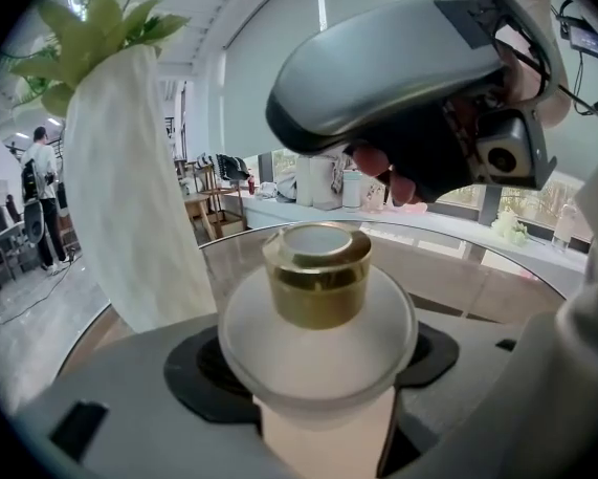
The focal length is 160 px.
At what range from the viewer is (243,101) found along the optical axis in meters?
1.294

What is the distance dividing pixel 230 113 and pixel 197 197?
1.278 meters

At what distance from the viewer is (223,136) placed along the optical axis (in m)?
1.835

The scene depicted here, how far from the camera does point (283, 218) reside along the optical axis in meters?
1.033

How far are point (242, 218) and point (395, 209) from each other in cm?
129.1

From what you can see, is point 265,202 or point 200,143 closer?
point 265,202

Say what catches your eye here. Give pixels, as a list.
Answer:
- gold cap [316, 276]

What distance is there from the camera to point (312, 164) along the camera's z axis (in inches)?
27.36

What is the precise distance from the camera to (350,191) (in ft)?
2.157

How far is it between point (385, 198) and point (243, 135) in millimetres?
1588

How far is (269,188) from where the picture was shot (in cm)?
119.2

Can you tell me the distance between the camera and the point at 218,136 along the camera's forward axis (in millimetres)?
1835

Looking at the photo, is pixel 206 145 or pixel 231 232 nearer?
pixel 231 232

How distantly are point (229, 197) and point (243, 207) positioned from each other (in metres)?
0.351

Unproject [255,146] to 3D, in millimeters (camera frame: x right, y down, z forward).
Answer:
(-437, -891, 1357)

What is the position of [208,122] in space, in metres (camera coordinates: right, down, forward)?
(-1.255, -1.559, 1.676)

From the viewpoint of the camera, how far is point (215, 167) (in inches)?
44.16
